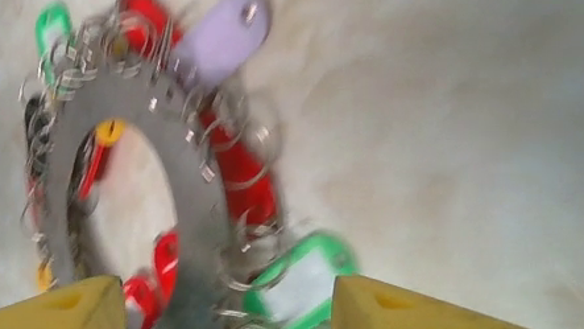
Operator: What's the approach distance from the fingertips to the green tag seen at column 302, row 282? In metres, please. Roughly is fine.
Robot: Close to 0.05 m.
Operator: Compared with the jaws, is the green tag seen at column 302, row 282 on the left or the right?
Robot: Right, I think.
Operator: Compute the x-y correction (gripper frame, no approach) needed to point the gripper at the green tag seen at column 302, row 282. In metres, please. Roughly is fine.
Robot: Go 0.02 m right and 0.05 m down.
